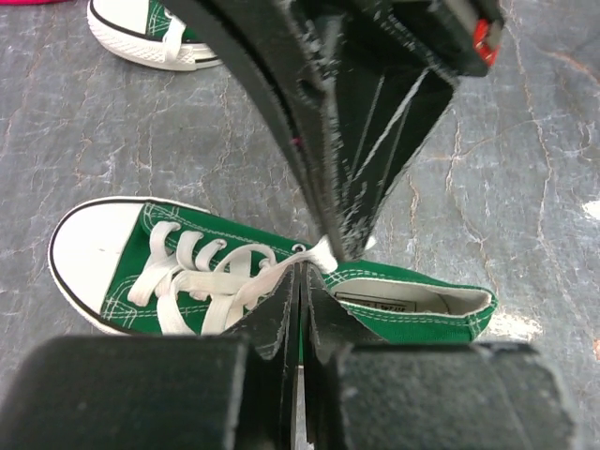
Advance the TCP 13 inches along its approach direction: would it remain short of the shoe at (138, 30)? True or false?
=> false
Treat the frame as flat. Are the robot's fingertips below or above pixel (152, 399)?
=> above
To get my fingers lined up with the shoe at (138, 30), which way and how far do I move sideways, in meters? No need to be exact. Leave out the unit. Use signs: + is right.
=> -0.13
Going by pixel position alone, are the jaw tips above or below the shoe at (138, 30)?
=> below
